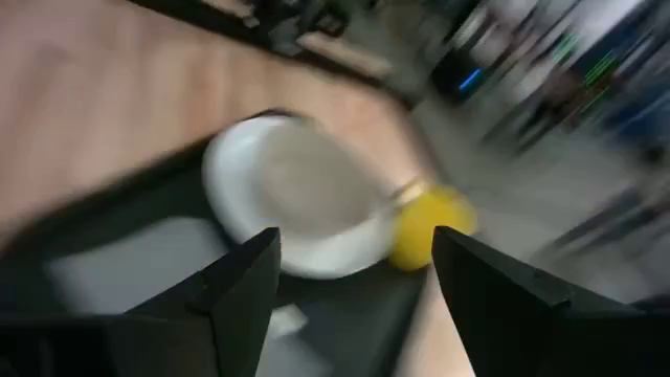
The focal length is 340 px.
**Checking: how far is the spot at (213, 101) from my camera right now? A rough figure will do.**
0.5 meters from the camera.

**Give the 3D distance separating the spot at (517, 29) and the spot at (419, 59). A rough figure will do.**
The distance is about 1.1 meters.

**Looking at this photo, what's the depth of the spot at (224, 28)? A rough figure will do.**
That's 0.7 meters.

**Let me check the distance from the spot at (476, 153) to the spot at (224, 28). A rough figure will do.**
approx 3.1 meters

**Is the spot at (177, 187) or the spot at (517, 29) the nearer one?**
The nearer one is the spot at (177, 187).

